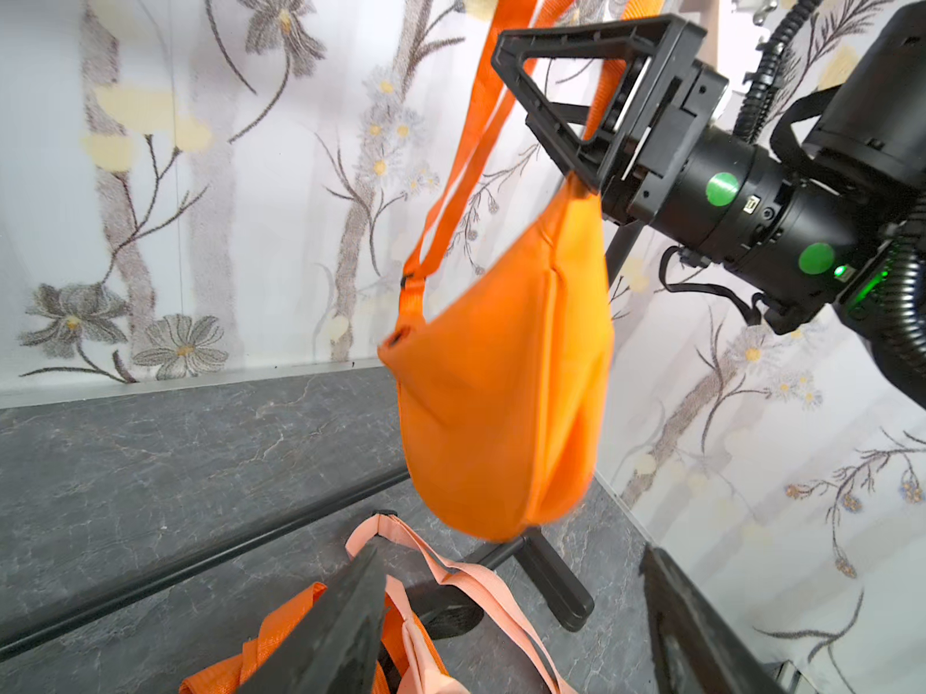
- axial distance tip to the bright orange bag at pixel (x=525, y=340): 8.5 cm
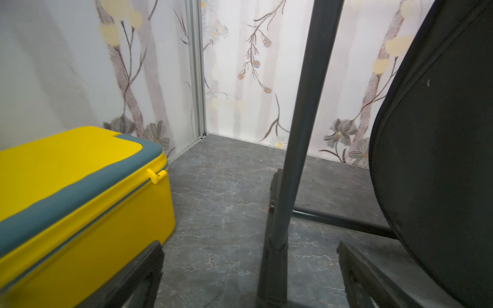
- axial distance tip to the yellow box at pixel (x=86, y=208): 5.1 cm
